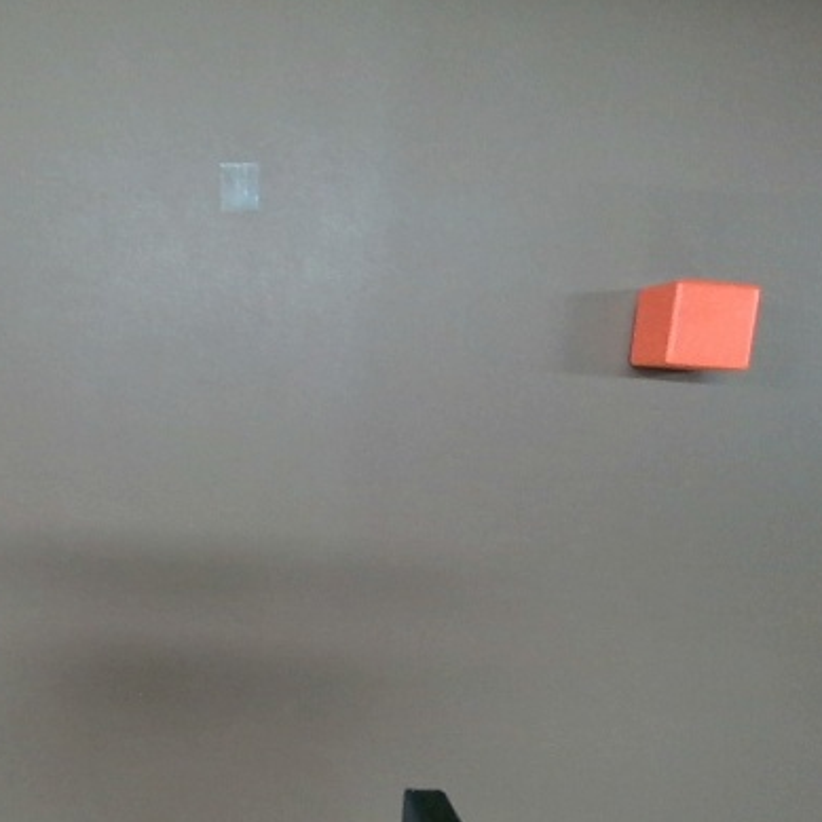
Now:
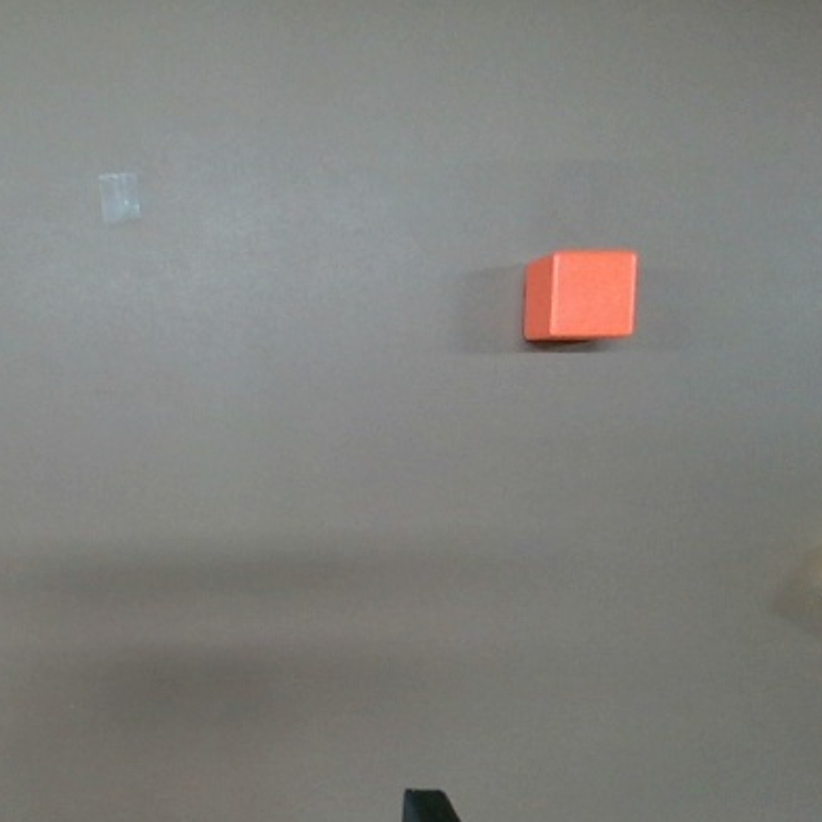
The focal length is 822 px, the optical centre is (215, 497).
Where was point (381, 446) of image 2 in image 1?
[477, 460]
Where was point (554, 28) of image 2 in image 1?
[693, 54]
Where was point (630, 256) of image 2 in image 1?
[753, 291]
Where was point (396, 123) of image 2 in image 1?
[525, 137]
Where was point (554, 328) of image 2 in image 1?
[670, 356]
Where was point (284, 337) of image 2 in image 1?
[391, 341]
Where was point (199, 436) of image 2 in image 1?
[296, 434]
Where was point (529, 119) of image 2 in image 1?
[658, 144]
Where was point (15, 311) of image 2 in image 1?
[123, 293]
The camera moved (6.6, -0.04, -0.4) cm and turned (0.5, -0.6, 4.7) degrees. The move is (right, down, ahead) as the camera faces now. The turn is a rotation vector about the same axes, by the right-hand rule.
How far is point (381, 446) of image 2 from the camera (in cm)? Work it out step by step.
Same point in image 1: (477, 460)
Lens distortion: small
Corrected for the turn = (477, 460) rotated by (-0.5, 0.6, -4.7) degrees = (483, 445)
Shift in x = 483 − 381 = 102 px
Pixels from centre = 483 − 215 = 268 px
Depth = (focal length × move right − pixels from centre × move ahead) / shift = (822 × 6.6 − 268 × (-0.4)) / 102 = (5425.2 − (-107.2)) / 102 = 5532.4 / 102 = 54.2 cm
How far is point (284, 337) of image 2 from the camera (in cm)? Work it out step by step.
Same point in image 1: (391, 341)
Lens distortion: small
Corrected for the turn = (391, 341) rotated by (-0.5, 0.6, -4.7) degrees = (387, 334)
Shift in x = 387 − 284 = 103 px
Pixels from centre = 387 − 215 = 172 px
Depth = (focal length × move right − pixels from centre × move ahead) / shift = (822 × 6.6 − 172 × (-0.4)) / 103 = (5425.2 − (-68.8)) / 103 = 5494 / 103 = 53.3 cm
